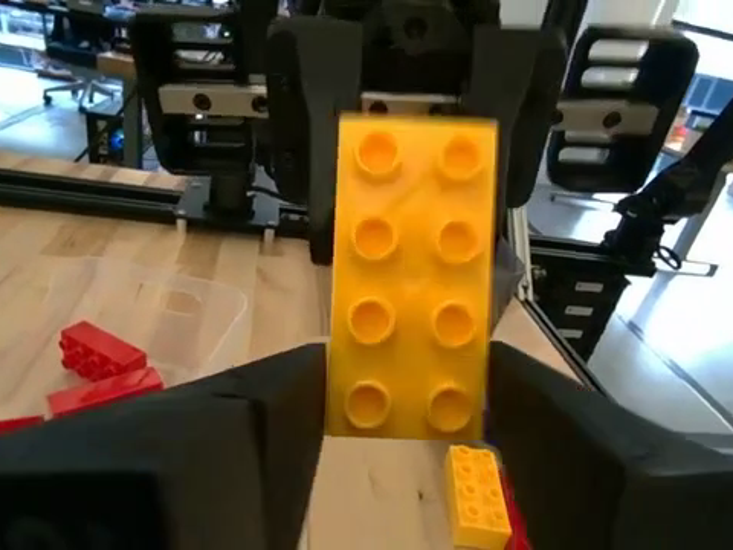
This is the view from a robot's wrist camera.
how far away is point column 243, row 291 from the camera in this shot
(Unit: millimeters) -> 515 millimeters, roughly.
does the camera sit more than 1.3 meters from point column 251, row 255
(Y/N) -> N
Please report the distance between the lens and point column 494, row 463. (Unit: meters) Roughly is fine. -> 0.34 meters or so.
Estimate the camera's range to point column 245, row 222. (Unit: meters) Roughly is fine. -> 0.63 meters.
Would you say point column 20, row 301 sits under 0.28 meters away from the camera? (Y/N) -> N
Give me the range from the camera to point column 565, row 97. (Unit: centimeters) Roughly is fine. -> Around 17 centimeters.
